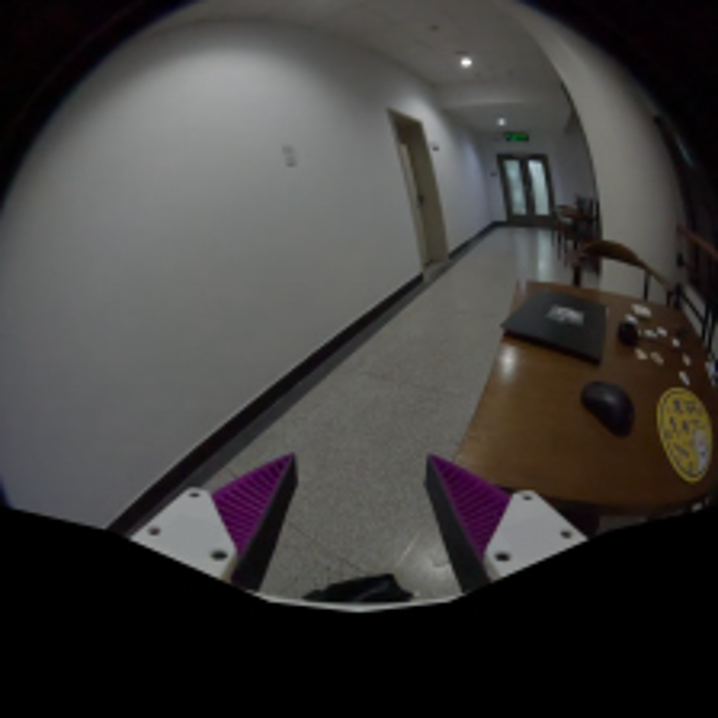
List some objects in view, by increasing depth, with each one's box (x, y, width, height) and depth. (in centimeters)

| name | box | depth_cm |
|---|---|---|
| black laptop | [503, 292, 103, 70] | 46.5 |
| glass double door | [497, 154, 58, 74] | 484.7 |

